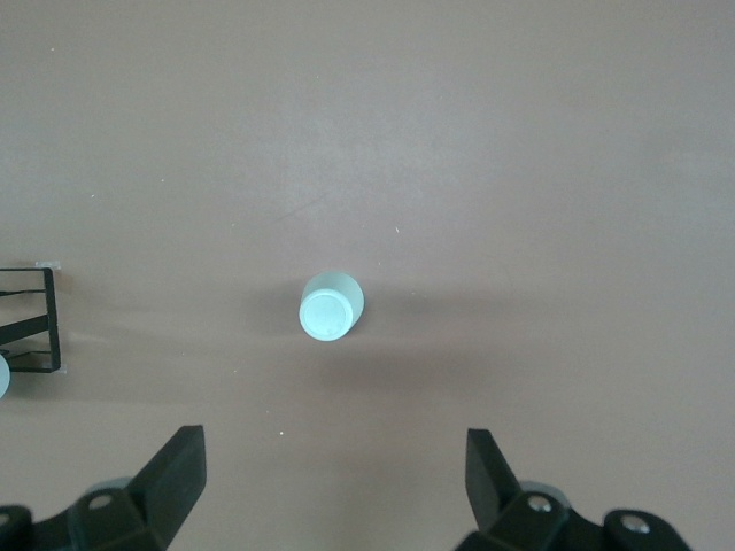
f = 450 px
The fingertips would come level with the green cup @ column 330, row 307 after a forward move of 29.7 centimetres.
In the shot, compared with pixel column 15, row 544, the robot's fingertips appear higher.
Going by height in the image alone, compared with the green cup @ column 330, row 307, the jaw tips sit lower.
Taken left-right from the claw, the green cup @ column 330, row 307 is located 2.8 centimetres to the left.
